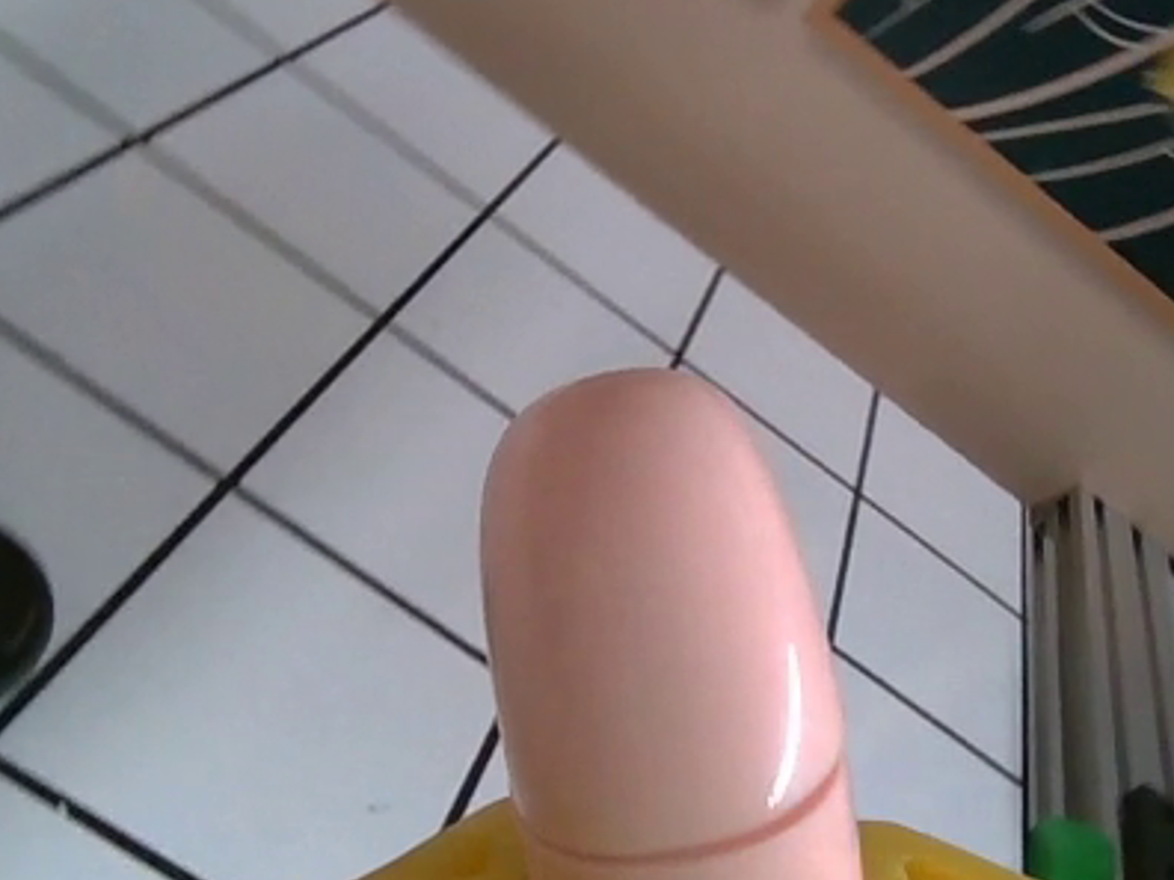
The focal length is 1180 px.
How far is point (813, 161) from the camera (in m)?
0.607
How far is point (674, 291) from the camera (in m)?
0.536
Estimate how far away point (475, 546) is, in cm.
36.7
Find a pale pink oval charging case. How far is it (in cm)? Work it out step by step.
Position in the image: (653, 617)
Edge pixels: (509, 761), (836, 704)
Size in the image = √((836 - 509)² + (761 - 704)²) = 332 px
Physical size ≈ 1.9 cm
Depth = focal length × physical size / size in the image = 1180 × 1.9 / 332 = 6.8 cm
